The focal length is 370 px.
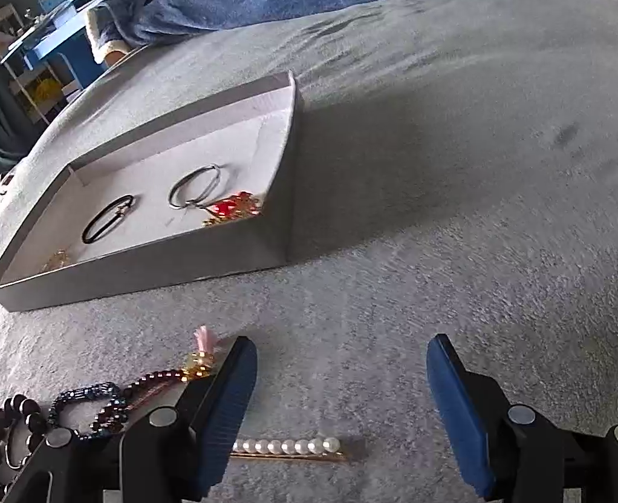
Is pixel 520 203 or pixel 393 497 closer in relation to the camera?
pixel 393 497

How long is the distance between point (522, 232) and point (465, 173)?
0.180 feet

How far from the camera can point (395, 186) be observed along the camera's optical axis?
0.211m

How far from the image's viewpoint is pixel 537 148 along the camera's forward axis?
19.4 cm

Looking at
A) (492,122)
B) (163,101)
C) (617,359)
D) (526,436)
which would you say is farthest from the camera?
(163,101)

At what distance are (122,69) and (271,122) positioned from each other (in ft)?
2.324

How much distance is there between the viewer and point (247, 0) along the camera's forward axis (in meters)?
0.747

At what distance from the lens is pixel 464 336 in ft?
0.449

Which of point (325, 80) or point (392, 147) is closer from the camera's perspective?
point (392, 147)

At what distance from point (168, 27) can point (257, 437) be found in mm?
1003

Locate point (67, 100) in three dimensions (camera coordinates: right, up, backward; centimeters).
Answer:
(-143.6, 87.1, -171.3)

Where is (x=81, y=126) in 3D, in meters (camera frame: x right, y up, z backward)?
(-0.439, 0.235, -0.587)

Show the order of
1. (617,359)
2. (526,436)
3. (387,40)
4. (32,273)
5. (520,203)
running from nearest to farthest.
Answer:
(526,436) → (617,359) → (520,203) → (32,273) → (387,40)

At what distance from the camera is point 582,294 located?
12.7cm

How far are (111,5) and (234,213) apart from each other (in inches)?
39.92

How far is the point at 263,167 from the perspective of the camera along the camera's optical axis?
0.262m

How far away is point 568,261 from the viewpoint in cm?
14.0

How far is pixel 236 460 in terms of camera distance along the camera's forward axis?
0.132 metres

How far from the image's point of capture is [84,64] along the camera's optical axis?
151.4cm

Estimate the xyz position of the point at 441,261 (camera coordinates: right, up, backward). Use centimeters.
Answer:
(6.1, -0.5, -16.5)

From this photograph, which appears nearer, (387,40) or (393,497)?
(393,497)

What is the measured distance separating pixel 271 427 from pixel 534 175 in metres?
0.189

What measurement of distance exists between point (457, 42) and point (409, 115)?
181 mm
